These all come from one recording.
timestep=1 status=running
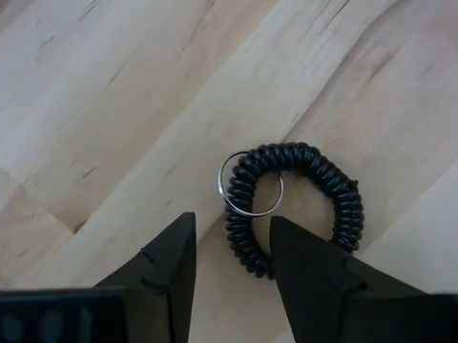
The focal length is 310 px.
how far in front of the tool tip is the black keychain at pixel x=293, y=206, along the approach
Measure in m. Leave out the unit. 0.020
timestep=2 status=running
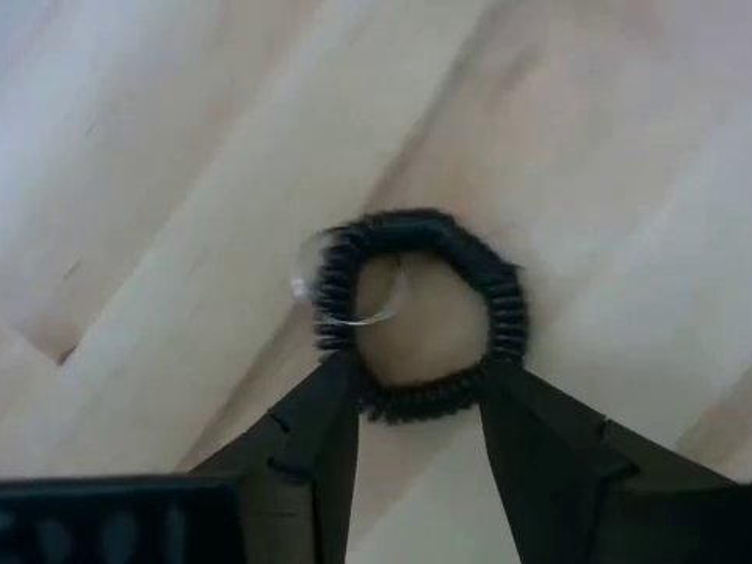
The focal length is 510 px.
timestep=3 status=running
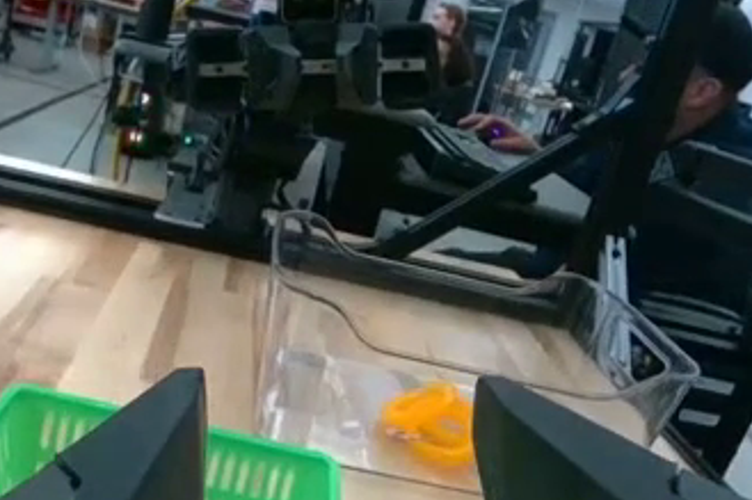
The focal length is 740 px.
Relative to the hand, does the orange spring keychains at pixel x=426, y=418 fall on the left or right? right
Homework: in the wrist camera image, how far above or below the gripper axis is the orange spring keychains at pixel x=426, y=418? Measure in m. down 0.184
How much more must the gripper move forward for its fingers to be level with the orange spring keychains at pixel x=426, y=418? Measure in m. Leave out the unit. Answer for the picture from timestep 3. 0.303
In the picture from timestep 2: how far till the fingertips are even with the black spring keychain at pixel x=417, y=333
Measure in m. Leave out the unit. 0.027
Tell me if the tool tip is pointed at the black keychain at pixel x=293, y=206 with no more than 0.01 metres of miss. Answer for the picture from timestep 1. no
